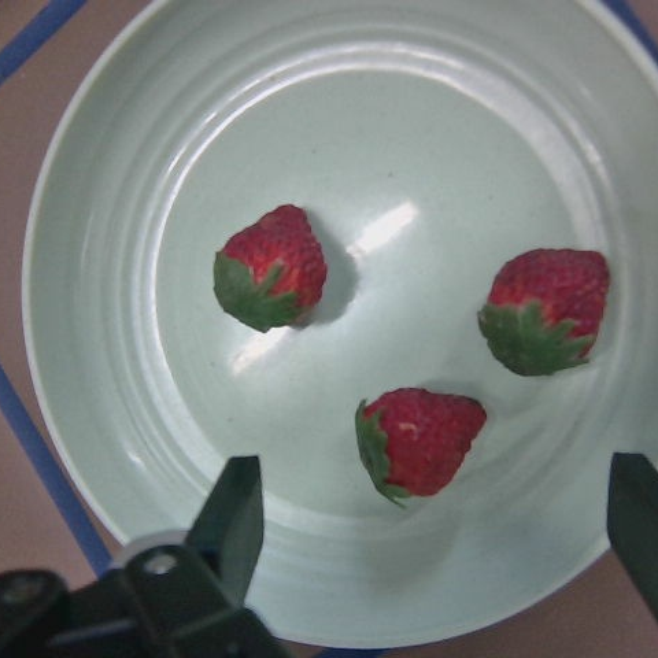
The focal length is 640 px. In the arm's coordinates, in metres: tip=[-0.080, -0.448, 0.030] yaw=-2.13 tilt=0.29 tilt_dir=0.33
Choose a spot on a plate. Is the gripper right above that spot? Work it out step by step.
Plate: at (448, 137)
Going straight down, the gripper lands at: (438, 476)
Error right in the picture ≈ 0.001 m
Error up in the picture ≈ 0.090 m
Picture right, in the arm's axes = (cos(yaw), sin(yaw)) = (cos(-2.13), sin(-2.13)) = (-0.531, -0.848)
Picture up, in the arm's axes = (-sin(yaw), cos(yaw)) = (0.848, -0.531)
Move = error right * picture right + error up * picture up = 0.001 * (-0.531, -0.848) + 0.090 * (0.848, -0.531) = (0.076, -0.049) m
New position = tip + move = (-0.080, -0.448) + (0.076, -0.049) = (-0.004, -0.497) m
Length of the move = sqrt(0.076^2 + (-0.049)^2) = 0.090 m
Lined up (within 0.02 m)? 0.090 >= 0.02, so no
